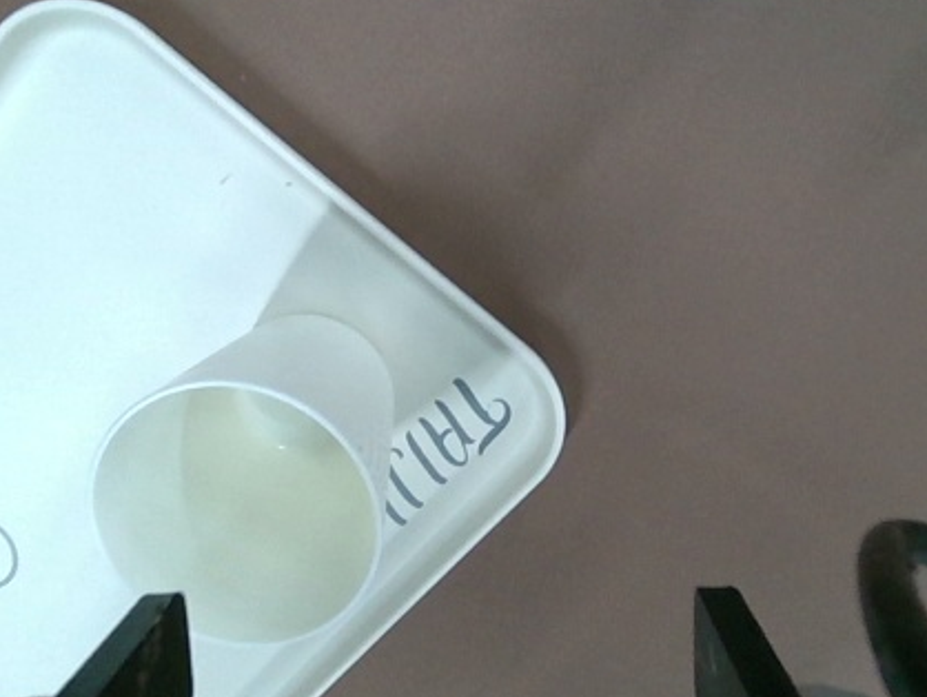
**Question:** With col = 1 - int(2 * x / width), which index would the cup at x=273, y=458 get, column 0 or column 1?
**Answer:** column 1

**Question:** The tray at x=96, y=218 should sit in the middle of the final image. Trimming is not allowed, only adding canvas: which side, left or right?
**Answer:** left

